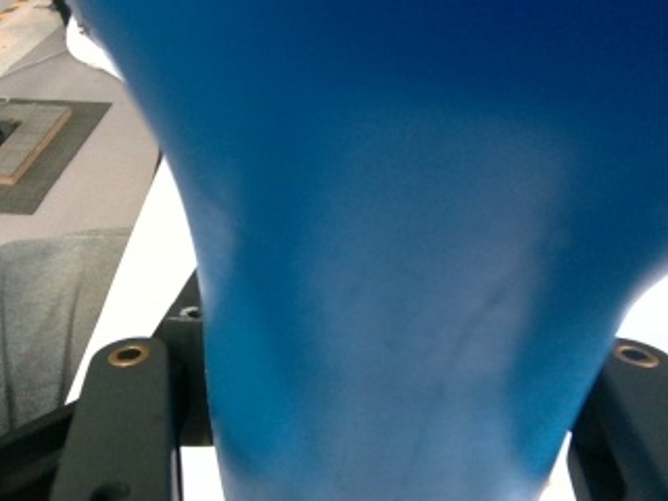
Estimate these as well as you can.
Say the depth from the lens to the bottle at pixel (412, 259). Maybe 1.9 inches.
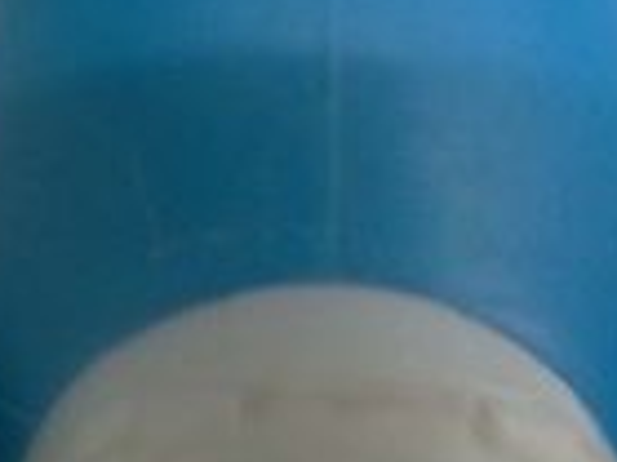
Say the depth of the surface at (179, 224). Maybe 2.6 inches.
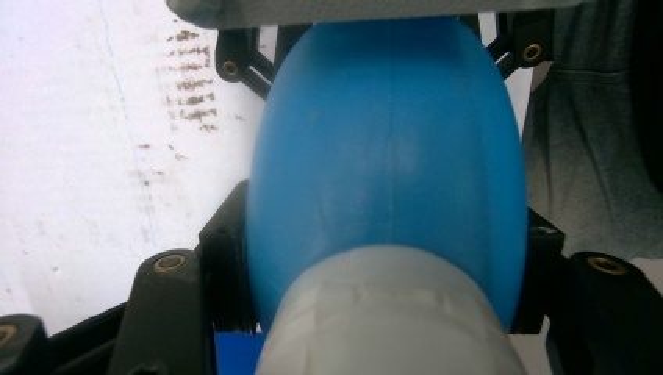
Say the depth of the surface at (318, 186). Maybe 2.6 inches.
